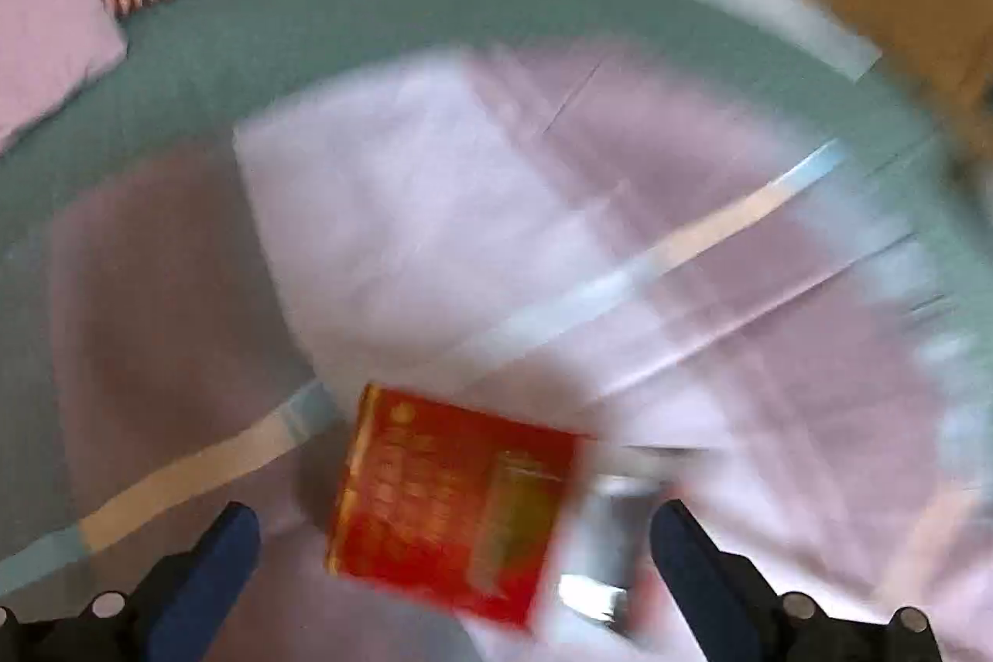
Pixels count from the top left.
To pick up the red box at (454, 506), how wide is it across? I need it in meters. Just about 0.059 meters.
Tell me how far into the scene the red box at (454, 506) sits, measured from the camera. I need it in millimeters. Looks like 120 millimeters.
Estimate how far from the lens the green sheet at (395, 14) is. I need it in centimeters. I'd estimate 31.9 centimeters.
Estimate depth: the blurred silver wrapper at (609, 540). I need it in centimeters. 14.6 centimeters.
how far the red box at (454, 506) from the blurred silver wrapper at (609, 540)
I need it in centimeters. Best guess: 6.1 centimeters.
